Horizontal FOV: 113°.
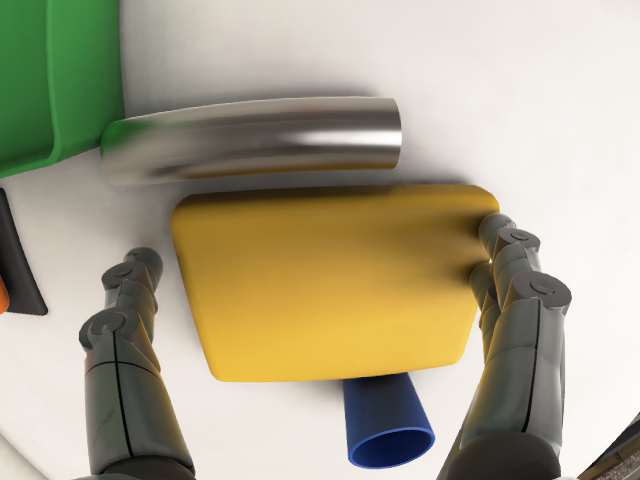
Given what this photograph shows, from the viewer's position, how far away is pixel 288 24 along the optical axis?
10.9cm

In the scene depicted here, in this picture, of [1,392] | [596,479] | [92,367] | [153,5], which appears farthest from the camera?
[596,479]

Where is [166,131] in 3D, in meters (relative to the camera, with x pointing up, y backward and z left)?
(0.038, -0.100, 0.053)

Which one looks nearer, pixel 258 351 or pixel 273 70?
pixel 273 70

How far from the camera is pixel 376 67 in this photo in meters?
0.119

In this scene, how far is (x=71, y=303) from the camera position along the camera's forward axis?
15.9cm

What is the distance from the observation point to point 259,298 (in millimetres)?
132

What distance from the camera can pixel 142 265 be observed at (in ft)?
0.355

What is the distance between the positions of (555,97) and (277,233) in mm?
153

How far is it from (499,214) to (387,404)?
0.107 m

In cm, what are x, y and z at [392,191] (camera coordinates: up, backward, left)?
(1.9, -12.4, -2.8)

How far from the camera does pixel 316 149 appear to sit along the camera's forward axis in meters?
0.106

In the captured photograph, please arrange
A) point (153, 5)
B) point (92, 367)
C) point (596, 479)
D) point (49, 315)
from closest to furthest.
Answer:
1. point (92, 367)
2. point (153, 5)
3. point (49, 315)
4. point (596, 479)

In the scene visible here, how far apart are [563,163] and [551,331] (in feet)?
0.438

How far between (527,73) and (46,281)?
292mm

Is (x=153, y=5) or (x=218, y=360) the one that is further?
(x=218, y=360)

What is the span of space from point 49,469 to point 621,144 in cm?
76.7

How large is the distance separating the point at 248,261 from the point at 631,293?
12.39 inches

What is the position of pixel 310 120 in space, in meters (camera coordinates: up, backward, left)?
(0.039, -0.103, 0.003)

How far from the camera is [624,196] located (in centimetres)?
15.1

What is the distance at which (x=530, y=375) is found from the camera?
44 millimetres

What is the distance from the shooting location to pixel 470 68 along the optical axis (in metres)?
0.119

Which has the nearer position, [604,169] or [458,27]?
[458,27]
